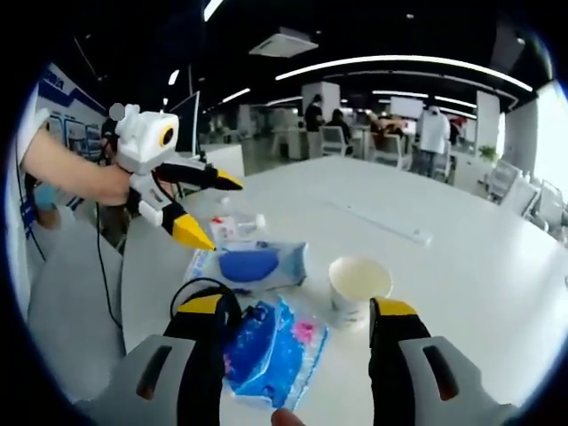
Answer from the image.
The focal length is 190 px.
1. Estimate the camera's range to point 409,84. [centimetres] Format: JSON
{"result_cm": 345}
2. Could you estimate how far point 290,114 is from the camera (centimetres)? Format: JSON
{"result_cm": 481}
3. Need depth of point 213,130 from the camera. [centimetres] Format: JSON
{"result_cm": 427}
4. Tell me: point 449,145 or point 431,264, which is nearer the camera? Format: JSON
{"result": "point 431,264"}
5. What's the distance between point 449,145 and point 294,247 (centimetres)? Format: JSON
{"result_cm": 289}
